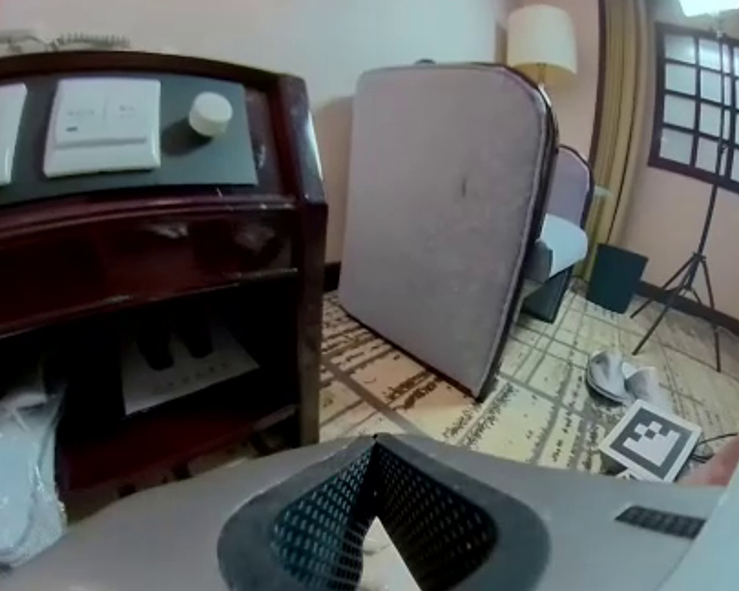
If I'm looking through this camera, how far away is the spot at pixel (287,106)?
Approximately 0.245m.
Work out how much farther the spot at pixel (384,146) lies from the camera than the spot at pixel (531,181) does.
Approximately 0.228m.
What is the Euclidean distance between the spot at pixel (291,414) and the spot at pixel (592,139)?
Approximately 2.226m.
Tell me the distance between the camera and the spot at pixel (557,316).
Approximately 1.034m.
Order the spot at pixel (590,320) and the spot at pixel (592,139) by distance to the camera: which is closest?
The spot at pixel (590,320).
Estimate the camera's range to the spot at pixel (291,414).
Approximately 0.351m.
Give an estimate of the distance between the spot at pixel (557,316) and the spot at pixel (531,181).
Approximately 0.884m.
